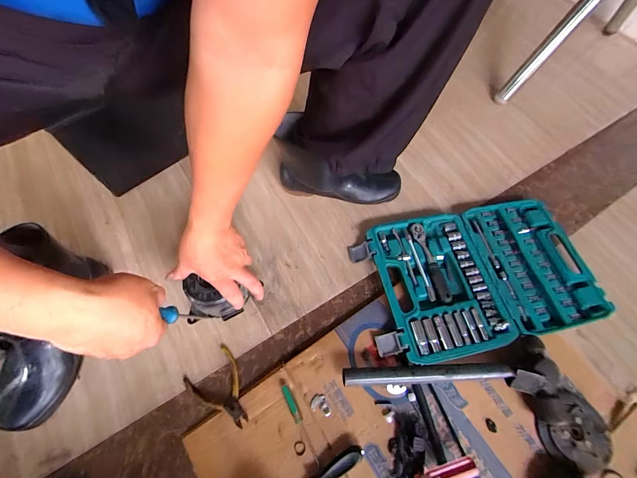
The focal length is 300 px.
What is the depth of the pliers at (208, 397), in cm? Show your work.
Edge pixels: (222, 343), (241, 428)
True size across the view ≈ 13.3 cm
Apparent size = √((241 − 222)² + (428 − 343)²) = 87 px
Depth = focal length × true size ÷ apparent size = 300 × 13.3 ÷ 87 = 45.9 cm
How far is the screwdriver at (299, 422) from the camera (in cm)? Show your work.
Edge pixels: (281, 378), (318, 468)
True size across the view ≈ 14.0 cm
Apparent size = √((318 − 281)² + (468 − 378)²) = 97 px
Depth = focal length × true size ÷ apparent size = 300 × 14.0 ÷ 97 = 43.3 cm
